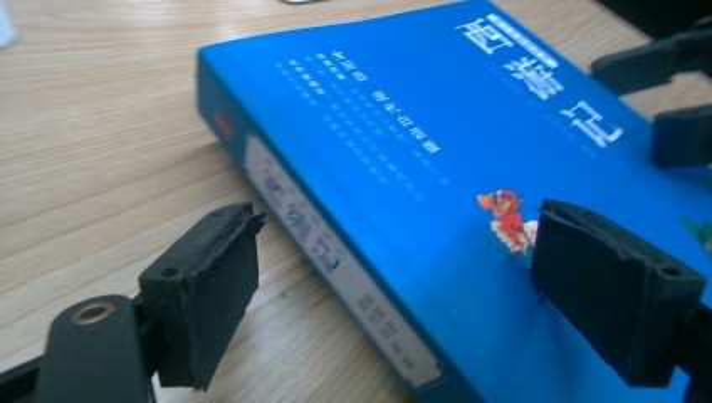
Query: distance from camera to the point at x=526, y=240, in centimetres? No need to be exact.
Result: About 11 cm
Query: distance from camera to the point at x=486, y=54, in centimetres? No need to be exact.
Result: About 17 cm
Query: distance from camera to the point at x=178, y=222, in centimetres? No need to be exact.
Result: About 13 cm
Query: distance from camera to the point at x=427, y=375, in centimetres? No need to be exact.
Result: About 9 cm
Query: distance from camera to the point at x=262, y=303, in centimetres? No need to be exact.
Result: About 12 cm
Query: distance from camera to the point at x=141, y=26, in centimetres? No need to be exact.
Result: About 18 cm
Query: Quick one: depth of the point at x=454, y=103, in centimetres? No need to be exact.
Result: About 14 cm
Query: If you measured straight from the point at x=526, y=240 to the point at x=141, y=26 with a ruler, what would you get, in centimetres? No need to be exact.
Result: About 20 cm
